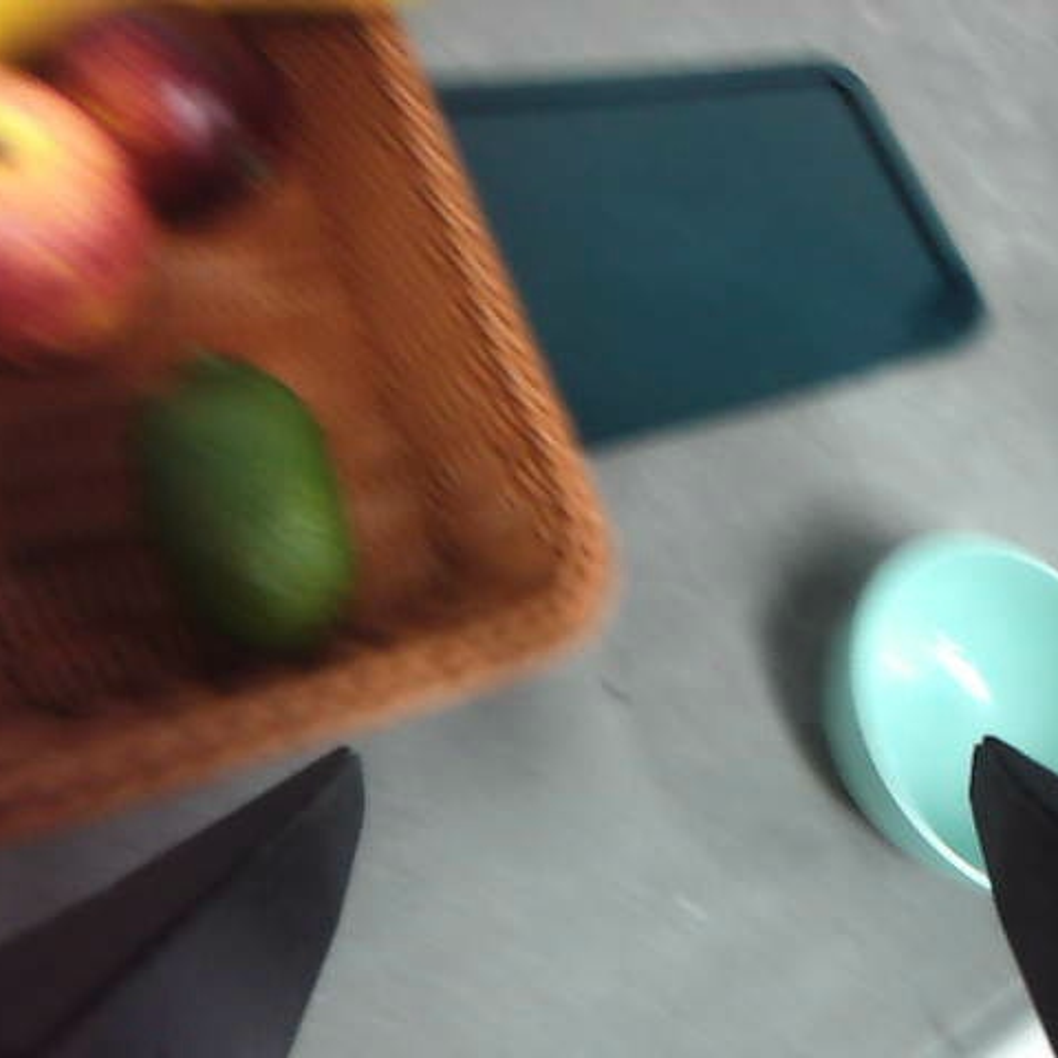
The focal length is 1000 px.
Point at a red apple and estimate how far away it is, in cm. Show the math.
Position in the image: (27, 219)
Opposite edges: (52, 89), (52, 353)
Span in the image = 353 - 89 = 264 px
Real span ~ 7.3 cm
Distance = focal length * real span / span in the image = 1000 * 7.3 / 264 = 27.7 cm
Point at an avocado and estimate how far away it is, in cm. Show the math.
Position in the image: (250, 503)
Opposite edges: (201, 359), (290, 650)
Span in the image = sqrt((290 - 201)**2 + (650 - 359)**2) = 304 px
Real span ~ 8.7 cm
Distance = focal length * real span / span in the image = 1000 * 8.7 / 304 = 28.6 cm
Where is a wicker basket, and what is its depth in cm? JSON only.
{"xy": [501, 441], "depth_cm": 31.6}
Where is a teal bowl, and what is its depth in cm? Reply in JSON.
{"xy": [997, 695], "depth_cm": 40.4}
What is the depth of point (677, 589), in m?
0.372
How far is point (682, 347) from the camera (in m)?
0.415
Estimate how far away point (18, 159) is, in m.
0.258
